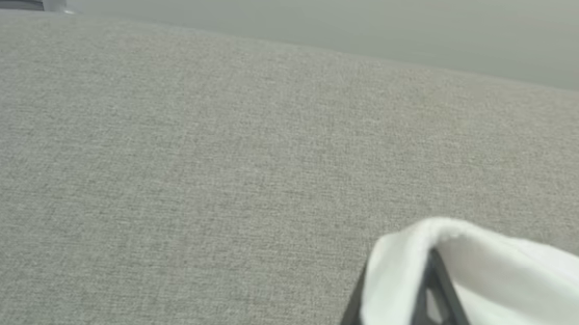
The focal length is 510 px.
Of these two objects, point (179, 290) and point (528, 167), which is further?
point (528, 167)

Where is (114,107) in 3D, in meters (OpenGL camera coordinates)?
(-0.098, 0.030, -0.318)

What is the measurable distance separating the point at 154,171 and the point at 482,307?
0.204 metres

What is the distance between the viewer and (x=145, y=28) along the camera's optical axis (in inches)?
16.77

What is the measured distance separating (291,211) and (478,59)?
19.18 inches

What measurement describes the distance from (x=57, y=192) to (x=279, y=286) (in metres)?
0.116

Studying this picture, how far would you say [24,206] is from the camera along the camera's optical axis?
0.249 m

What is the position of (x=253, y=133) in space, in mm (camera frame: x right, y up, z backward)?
(-20, 16, -304)

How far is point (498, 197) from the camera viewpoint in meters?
0.272

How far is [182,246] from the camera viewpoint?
23.2 centimetres

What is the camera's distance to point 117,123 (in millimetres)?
304

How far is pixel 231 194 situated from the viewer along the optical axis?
0.261m

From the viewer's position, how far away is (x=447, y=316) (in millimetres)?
79

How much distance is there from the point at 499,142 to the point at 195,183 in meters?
0.193

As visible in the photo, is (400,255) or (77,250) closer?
(400,255)

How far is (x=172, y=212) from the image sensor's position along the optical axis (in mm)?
249

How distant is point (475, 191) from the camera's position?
0.275 m

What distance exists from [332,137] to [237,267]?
0.113 metres

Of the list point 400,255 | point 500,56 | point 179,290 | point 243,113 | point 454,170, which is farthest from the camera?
point 500,56

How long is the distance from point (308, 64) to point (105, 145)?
167 millimetres

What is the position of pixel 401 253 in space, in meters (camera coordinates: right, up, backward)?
(0.020, -0.016, -0.089)

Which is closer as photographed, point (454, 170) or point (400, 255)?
point (400, 255)

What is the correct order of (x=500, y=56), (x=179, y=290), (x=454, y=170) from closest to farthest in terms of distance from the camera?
(x=179, y=290) < (x=454, y=170) < (x=500, y=56)
